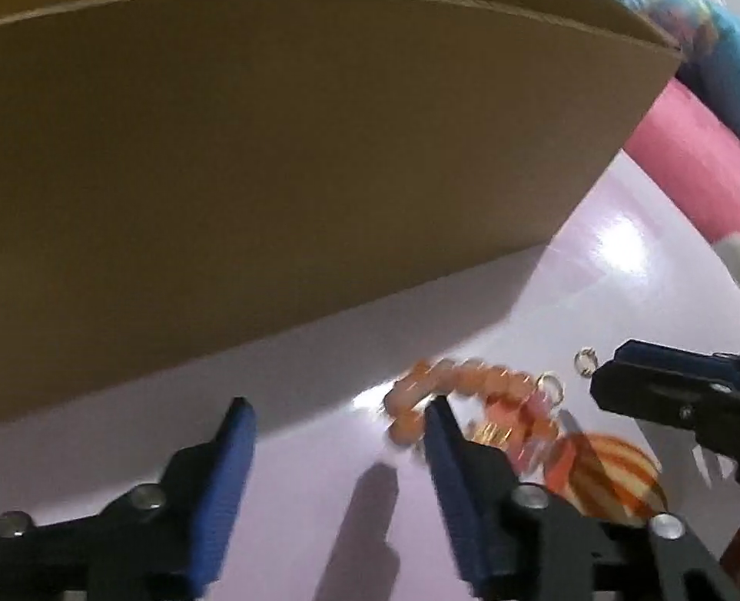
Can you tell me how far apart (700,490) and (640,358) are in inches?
3.05

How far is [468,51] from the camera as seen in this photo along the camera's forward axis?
0.087m

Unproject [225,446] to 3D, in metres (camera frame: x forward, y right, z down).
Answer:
(0.094, -0.031, 0.031)

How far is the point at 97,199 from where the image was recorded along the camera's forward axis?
0.071 m

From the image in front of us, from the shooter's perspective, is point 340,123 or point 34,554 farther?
point 340,123

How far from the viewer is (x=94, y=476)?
108 millimetres

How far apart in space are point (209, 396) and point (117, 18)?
10.9cm

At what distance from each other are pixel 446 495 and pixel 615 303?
0.156m

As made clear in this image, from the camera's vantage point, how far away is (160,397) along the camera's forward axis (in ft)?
0.419

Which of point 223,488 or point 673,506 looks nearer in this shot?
point 223,488

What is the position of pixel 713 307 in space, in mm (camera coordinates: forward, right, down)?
(216, 195, 5)

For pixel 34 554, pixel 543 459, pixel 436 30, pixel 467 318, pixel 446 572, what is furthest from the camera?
pixel 467 318

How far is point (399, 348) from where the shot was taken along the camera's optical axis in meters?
0.162

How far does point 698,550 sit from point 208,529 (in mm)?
87

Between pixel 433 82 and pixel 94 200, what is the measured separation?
0.070m

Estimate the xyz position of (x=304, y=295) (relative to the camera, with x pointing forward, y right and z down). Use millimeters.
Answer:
(140, -19, -1)

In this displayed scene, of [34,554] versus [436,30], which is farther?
[436,30]

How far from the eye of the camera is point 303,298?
140 millimetres

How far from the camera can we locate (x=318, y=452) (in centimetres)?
13.3

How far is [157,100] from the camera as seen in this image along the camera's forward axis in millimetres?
63

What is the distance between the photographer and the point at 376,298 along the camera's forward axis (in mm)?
169

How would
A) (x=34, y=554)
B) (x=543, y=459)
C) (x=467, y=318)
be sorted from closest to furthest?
(x=34, y=554), (x=543, y=459), (x=467, y=318)

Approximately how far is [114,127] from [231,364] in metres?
0.092
